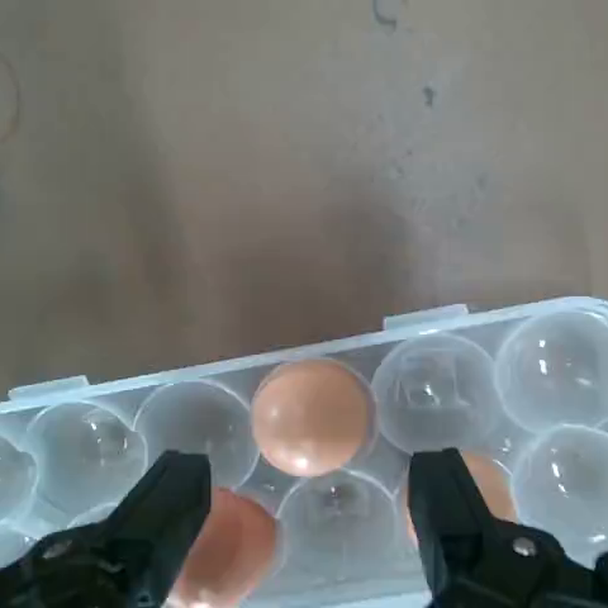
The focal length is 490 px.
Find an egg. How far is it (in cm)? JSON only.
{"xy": [310, 404], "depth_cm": 17.0}
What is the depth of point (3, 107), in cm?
19.9
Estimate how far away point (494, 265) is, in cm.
20.4
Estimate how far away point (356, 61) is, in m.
0.193
